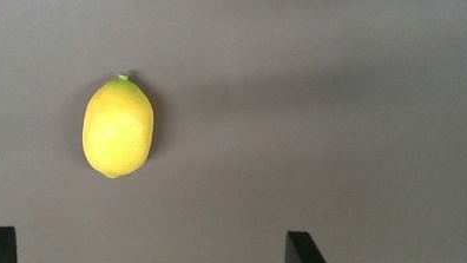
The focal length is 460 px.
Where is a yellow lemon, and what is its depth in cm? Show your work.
Pixel: (119, 127)
Edge pixels: (111, 177), (126, 73)
Size in the image = sqrt((126 - 111)**2 + (177 - 73)**2) = 105 px
Actual size ~ 9.3 cm
Distance = focal length * actual size / size in the image = 460 * 9.3 / 105 = 40.7 cm
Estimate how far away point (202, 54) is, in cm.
42.9
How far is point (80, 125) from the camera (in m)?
0.444
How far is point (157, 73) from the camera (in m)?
0.432
